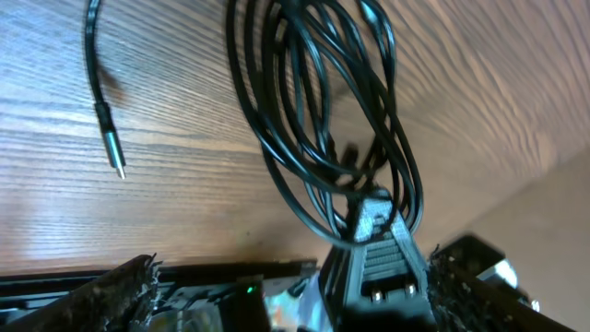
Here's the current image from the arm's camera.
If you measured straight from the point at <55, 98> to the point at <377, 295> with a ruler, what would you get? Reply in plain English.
In the real scene, the point at <55, 98> and the point at <377, 295> are separated by 8.4 inches, point to point.
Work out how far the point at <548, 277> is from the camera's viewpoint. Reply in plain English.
In this image, the depth of the point at <548, 277> is roughly 23.8 inches.
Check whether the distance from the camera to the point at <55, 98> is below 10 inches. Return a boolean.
True
